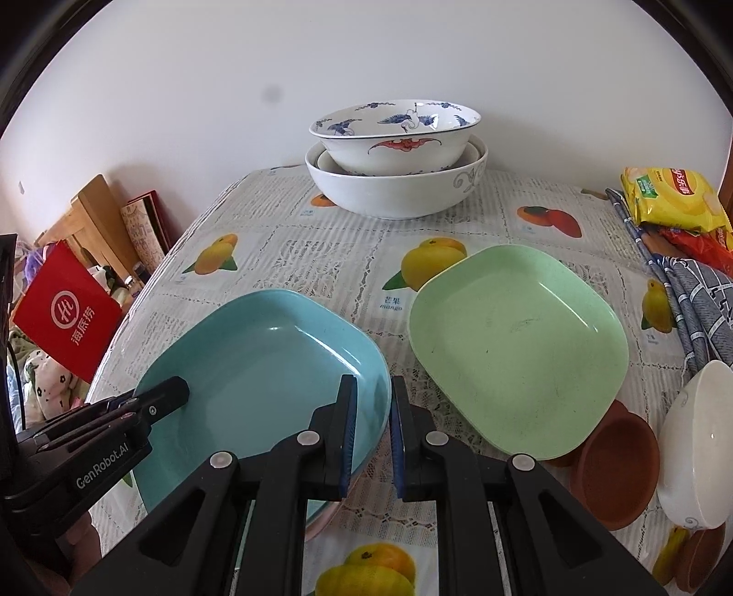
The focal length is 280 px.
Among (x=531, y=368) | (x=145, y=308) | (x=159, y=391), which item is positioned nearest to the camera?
(x=159, y=391)

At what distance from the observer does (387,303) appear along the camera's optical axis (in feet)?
0.717

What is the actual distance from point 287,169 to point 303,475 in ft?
1.492

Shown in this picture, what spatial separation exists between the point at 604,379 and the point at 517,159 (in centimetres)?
33.3

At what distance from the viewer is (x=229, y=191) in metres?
0.399

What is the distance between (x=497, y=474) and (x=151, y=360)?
0.290m

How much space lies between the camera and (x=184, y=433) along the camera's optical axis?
0.137 meters

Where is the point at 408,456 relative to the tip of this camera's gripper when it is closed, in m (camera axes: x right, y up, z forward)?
(0.009, -0.004, -0.057)

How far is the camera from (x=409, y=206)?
0.784 feet

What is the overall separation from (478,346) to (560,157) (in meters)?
0.351

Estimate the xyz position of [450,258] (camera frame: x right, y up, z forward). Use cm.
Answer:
(6.5, 4.5, 22.8)

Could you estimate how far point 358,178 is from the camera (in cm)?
21.3

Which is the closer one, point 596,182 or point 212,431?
point 212,431

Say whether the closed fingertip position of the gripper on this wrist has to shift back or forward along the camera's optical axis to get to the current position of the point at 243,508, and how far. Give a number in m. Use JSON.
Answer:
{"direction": "back", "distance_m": 0.070}

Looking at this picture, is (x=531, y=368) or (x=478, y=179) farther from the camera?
(x=478, y=179)

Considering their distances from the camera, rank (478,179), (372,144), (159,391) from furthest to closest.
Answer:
(478,179) > (372,144) > (159,391)

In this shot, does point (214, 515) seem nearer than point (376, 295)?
Yes

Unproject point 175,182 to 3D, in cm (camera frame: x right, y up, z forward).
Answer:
(-44.6, 29.4, 47.3)

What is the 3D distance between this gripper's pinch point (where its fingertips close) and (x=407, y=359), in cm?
6.4

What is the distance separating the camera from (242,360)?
0.169m

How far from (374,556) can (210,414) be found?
130mm

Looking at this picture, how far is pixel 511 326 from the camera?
19.2 cm

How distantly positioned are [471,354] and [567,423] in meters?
0.083

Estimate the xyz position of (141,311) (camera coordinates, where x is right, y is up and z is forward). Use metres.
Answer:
(-0.278, 0.002, 0.255)

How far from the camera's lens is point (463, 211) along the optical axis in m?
0.284

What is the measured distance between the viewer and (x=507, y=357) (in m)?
0.179

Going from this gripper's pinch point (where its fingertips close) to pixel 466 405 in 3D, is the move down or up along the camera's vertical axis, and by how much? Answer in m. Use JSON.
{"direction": "down", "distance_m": 0.021}
